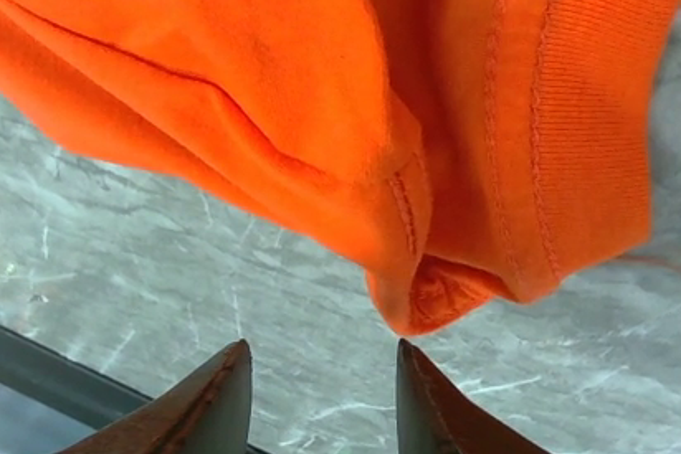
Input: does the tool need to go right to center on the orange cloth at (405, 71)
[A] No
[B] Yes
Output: B
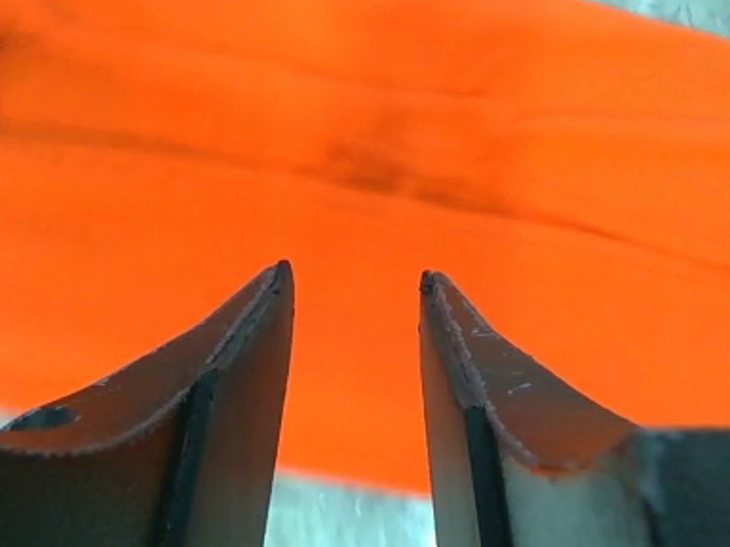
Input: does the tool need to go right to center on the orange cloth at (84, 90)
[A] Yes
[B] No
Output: B
